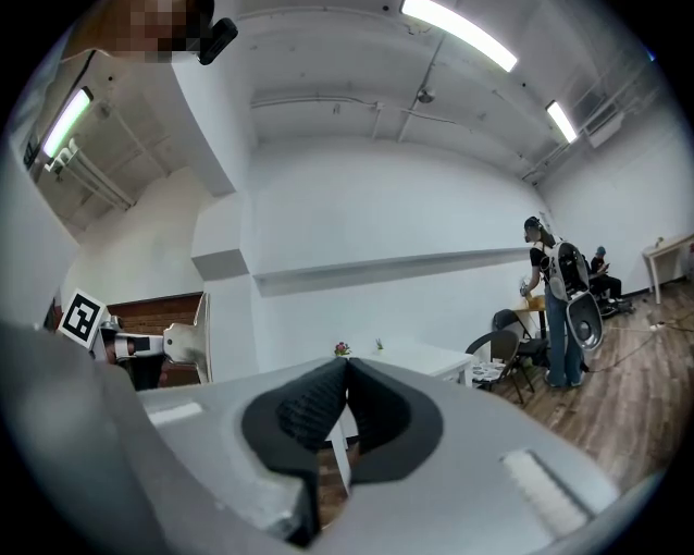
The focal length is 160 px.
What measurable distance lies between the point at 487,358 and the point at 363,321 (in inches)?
52.14

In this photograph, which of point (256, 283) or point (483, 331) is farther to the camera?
point (483, 331)

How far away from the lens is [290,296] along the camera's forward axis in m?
1.27

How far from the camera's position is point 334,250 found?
1236 mm

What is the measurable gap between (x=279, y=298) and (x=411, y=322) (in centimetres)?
113.1

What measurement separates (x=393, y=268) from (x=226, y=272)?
4.455ft

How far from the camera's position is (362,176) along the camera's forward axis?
1.47m

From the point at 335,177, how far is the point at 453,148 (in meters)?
2.03

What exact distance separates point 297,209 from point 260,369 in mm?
1254

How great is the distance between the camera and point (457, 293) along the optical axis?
1.47 metres

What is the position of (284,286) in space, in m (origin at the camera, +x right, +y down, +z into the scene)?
(-0.507, 0.076, 1.283)

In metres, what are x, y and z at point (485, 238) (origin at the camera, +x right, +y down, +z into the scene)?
(1.559, -0.433, 1.496)

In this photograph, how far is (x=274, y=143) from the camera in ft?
4.86

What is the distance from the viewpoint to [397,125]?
1.52m

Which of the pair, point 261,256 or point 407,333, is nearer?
point 261,256

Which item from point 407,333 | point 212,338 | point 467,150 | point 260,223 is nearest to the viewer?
point 212,338

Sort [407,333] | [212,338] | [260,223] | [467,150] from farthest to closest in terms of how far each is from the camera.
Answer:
[467,150] > [407,333] > [260,223] > [212,338]

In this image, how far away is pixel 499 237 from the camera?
1545mm

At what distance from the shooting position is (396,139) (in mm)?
1714

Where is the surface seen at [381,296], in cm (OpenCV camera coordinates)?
(28.9, 16.1, 136.4)

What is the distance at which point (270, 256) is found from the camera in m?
1.17

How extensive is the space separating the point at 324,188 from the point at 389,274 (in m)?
0.97
